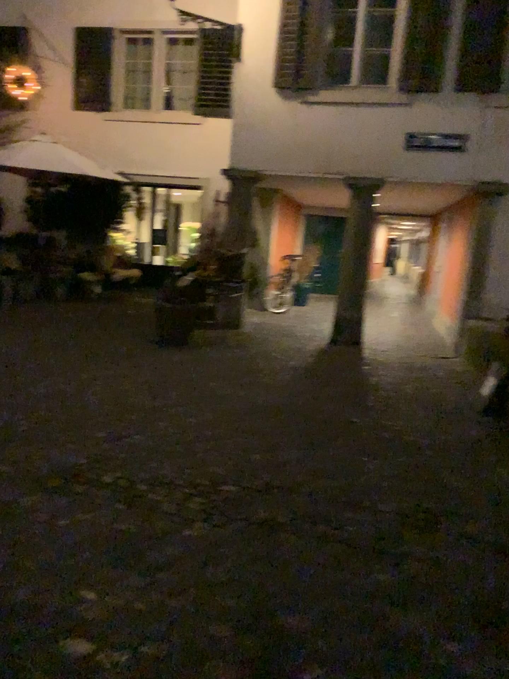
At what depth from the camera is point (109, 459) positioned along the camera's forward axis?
10.4 feet

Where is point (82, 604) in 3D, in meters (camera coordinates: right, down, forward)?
(-0.60, 0.95, 1.96)

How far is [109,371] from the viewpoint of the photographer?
16.4 ft

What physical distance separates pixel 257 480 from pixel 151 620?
1.31m

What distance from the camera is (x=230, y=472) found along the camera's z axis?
10.6 feet

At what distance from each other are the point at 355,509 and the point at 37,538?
156 centimetres

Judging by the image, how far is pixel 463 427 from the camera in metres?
4.58

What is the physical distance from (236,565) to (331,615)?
44 centimetres

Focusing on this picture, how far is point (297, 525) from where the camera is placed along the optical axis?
106 inches

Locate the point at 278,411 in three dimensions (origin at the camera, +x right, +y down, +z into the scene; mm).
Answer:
(199, 633, 4484)

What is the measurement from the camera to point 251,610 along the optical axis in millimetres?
2027

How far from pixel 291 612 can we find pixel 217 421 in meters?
2.08

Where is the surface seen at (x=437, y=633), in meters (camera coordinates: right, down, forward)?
(0.66, 1.09, 2.02)

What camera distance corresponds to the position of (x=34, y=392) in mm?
4176

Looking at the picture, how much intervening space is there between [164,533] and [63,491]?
0.61 meters

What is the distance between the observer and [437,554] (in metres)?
2.58

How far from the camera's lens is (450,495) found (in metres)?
3.24
